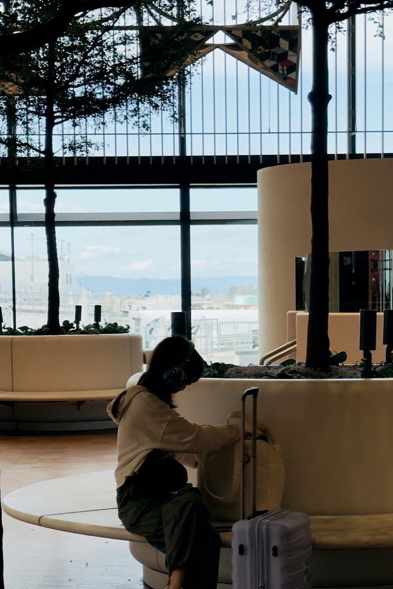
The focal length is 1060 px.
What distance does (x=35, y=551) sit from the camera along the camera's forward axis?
18.7 ft

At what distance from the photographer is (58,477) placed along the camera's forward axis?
26.3 ft

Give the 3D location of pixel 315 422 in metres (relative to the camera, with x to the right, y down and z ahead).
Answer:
(0.49, 0.52, 4.34)

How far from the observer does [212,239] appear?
56.3 ft

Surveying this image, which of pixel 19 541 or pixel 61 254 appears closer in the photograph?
pixel 19 541

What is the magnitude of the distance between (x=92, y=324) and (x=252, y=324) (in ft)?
17.0

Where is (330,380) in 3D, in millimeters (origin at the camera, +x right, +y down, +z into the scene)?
(552, 356, 4366)

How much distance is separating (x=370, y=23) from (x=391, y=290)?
9.74 m

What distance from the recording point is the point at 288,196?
13280 millimetres

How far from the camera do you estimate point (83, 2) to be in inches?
137

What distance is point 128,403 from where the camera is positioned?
4.16 meters

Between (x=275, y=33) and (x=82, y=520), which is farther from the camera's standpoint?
(x=275, y=33)

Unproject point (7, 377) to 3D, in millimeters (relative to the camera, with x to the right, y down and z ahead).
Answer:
(-2078, 920, 11761)

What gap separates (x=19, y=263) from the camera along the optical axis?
17452mm

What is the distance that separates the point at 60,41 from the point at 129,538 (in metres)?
9.33

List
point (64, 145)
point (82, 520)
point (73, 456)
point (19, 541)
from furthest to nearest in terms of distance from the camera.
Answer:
point (64, 145) > point (73, 456) > point (19, 541) > point (82, 520)

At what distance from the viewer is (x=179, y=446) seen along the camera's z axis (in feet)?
13.3

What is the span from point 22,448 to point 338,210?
4760 mm

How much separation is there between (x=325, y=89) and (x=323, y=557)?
239 cm

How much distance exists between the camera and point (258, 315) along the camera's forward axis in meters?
15.1

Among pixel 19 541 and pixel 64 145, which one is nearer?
pixel 19 541

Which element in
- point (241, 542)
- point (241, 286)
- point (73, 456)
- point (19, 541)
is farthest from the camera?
point (241, 286)

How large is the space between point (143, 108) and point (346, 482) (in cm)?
1157
